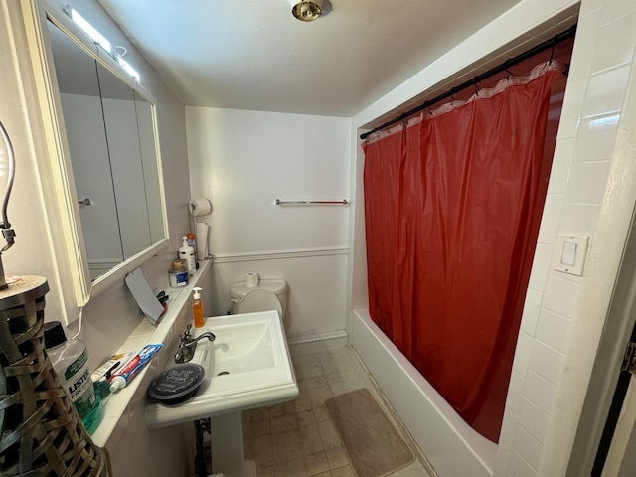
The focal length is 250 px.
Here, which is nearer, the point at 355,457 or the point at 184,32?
the point at 184,32

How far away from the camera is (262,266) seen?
2.16 metres

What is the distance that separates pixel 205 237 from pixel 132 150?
38.3 inches

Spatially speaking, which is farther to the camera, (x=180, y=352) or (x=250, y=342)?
(x=250, y=342)

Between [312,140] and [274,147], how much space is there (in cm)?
33

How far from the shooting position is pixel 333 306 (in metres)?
2.41

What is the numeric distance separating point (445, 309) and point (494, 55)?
1.21 meters

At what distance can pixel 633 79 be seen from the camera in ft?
1.94

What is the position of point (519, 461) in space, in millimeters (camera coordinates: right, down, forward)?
(717, 795, 875)

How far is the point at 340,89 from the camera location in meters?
1.56

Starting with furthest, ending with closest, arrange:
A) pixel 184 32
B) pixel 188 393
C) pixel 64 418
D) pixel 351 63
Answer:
pixel 351 63 → pixel 184 32 → pixel 188 393 → pixel 64 418

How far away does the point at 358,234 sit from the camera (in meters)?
2.23

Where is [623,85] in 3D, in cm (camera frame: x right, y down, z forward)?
(76, -38, 61)

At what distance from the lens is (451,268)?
1318mm

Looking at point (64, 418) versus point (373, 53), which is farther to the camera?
point (373, 53)

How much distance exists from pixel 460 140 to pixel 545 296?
0.79 meters

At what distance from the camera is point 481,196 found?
1.14 metres

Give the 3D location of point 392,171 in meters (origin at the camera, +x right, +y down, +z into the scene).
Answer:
(0.52, -0.47, 1.73)

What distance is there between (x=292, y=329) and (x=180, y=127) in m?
1.88

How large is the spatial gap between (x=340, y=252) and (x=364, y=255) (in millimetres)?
223

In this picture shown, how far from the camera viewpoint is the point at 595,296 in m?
0.67

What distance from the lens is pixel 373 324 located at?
210 cm

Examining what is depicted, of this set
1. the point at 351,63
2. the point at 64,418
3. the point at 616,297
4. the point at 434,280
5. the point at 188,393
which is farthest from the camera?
the point at 434,280
